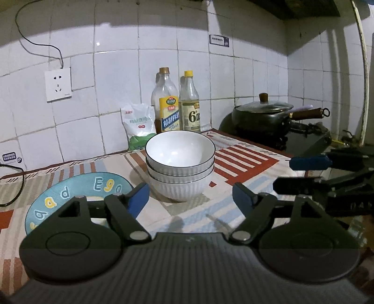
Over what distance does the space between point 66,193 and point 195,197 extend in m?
0.249

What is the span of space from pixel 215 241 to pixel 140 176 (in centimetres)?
35.7

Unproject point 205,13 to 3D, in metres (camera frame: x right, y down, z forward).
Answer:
(0.071, -0.550, 0.588)

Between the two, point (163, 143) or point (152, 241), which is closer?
point (152, 241)

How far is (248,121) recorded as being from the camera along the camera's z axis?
615mm

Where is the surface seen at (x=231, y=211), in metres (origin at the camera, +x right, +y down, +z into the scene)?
(0.072, 0.113, 0.270)

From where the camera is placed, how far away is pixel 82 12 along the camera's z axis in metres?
0.350

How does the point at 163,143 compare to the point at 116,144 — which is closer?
the point at 163,143

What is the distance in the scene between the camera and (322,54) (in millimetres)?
763

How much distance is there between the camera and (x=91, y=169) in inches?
16.73

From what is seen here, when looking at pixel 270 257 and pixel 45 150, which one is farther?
pixel 45 150

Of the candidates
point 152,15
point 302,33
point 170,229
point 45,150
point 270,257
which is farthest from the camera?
point 302,33

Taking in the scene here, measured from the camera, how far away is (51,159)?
0.431m

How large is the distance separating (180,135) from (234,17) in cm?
72.6

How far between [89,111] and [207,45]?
51.9cm

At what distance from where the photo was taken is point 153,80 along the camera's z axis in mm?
565

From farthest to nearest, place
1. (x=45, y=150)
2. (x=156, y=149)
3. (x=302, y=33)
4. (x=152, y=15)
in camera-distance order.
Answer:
(x=302, y=33)
(x=152, y=15)
(x=45, y=150)
(x=156, y=149)

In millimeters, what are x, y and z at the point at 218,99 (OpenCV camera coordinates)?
(130, -193, 744)

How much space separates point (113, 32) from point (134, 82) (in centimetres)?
19.0

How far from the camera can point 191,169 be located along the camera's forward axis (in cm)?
25.2

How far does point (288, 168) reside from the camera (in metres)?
0.387

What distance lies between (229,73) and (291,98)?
645 mm

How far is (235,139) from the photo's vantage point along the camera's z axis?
2.023ft
